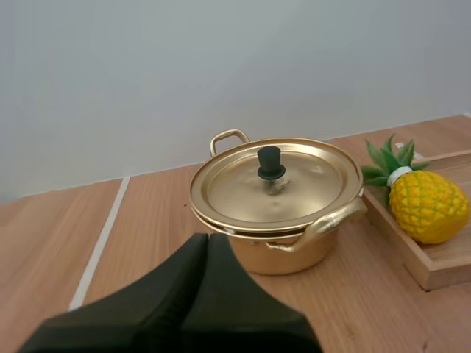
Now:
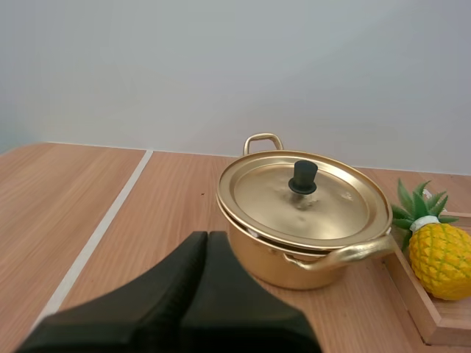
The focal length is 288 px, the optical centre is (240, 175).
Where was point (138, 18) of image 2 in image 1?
[76, 52]
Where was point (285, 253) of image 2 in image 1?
[266, 241]
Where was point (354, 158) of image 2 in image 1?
[325, 131]
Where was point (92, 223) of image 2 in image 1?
[82, 263]
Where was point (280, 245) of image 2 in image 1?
[258, 235]
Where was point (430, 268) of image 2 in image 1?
[412, 217]
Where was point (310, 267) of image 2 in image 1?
[292, 248]
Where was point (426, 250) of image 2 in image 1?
[404, 201]
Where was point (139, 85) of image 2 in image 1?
[97, 117]
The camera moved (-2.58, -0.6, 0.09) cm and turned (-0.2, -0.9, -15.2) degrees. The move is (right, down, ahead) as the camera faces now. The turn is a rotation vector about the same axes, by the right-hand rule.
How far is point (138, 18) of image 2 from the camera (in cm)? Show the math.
In image 1: (76, 52)
Lens distortion: small
Corrected for the turn = (76, 52) rotated by (0.2, 0.9, 15.2) degrees = (119, 14)
Parallax in x = 119 - 138 = -19 px
Pixels from centre = 119 - 240 = -121 px
Depth = (focal length × move right - pixels from centre × move ahead) / parallax = (288 × (-2.58) - (-121) × 0.09) / (-19) = (-743.04 - (-10.89)) / (-19) = -732.15 / (-19) = 38.5 cm
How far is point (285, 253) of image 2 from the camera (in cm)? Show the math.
In image 1: (266, 241)
Lens distortion: small
Corrected for the turn = (266, 241) rotated by (0.2, 0.9, 15.2) degrees = (252, 245)
Parallax in x = 252 - 285 = -33 px
Pixels from centre = 252 - 240 = 12 px
Depth = (focal length × move right - pixels from centre × move ahead) / parallax = (288 × (-2.58) - 12 × 0.09) / (-33) = (-743.04 - 1.08) / (-33) = -744.12 / (-33) = 22.5 cm
